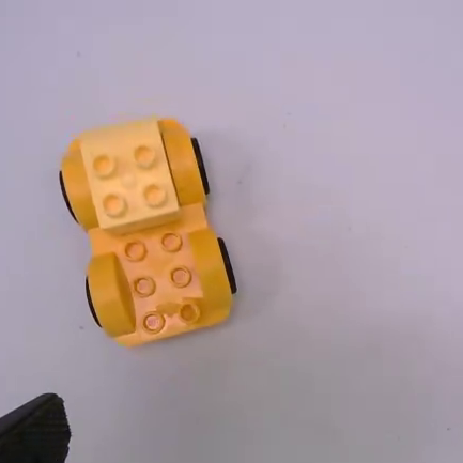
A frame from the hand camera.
Q: I want to point straight at the pale yellow block at 132,176. In my camera view, up or down?
A: Head up to aim at the pale yellow block at 132,176.
Q: To center the car at 148,229 on the gripper's axis, what sideways and vertical motion is required in centimeters?
A: I'd say 5.1 cm left and 0.6 cm up.
Q: If the end effector travels 20 cm straight along where it's pointed, does it stop short of the pale yellow block at 132,176?
A: No
Q: By how much, and which way, is the pale yellow block at 132,176 off to the side of the gripper in centimeters?
A: Roughly 5.3 cm left.
Q: How far must the end effector move forward until its tips are level with the car at 148,229 in centimeters?
A: Roughly 9.9 cm ahead of the tips.
